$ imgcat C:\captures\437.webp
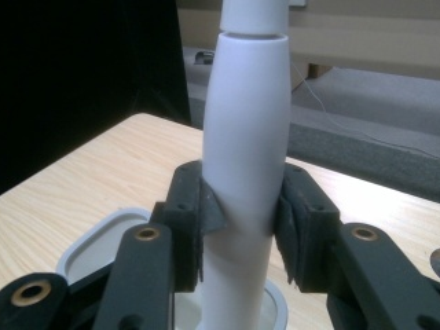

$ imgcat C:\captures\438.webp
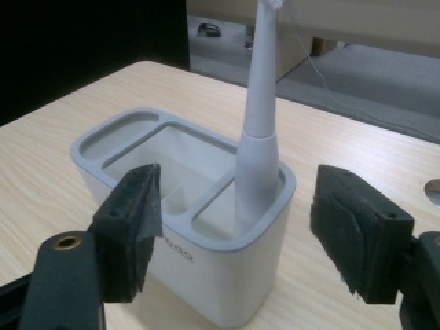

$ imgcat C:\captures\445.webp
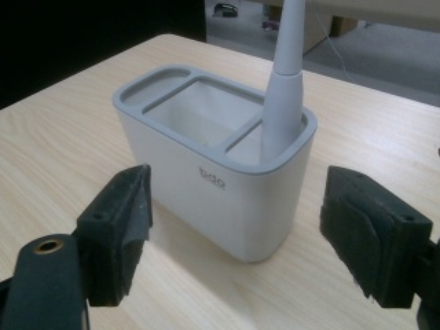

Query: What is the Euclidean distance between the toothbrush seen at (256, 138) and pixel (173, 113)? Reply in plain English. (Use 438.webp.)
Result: I get 13 in.
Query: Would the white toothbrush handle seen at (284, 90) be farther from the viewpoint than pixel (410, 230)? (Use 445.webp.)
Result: Yes
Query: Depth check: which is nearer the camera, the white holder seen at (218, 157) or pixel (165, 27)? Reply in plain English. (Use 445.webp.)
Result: The white holder seen at (218, 157), I think.
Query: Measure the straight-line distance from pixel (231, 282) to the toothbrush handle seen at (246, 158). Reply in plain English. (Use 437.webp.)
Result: About 2 in.
